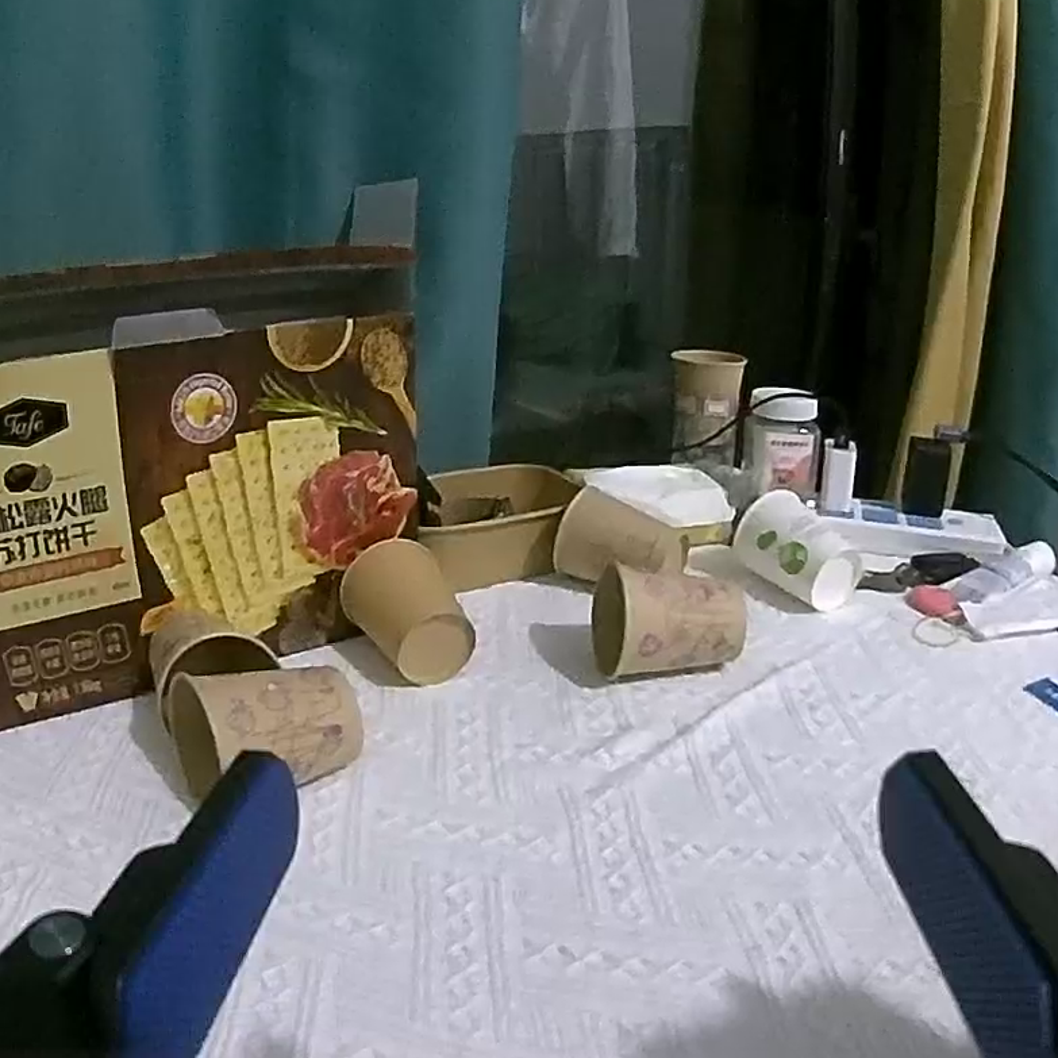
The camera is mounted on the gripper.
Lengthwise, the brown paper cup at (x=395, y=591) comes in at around 98 millimetres.
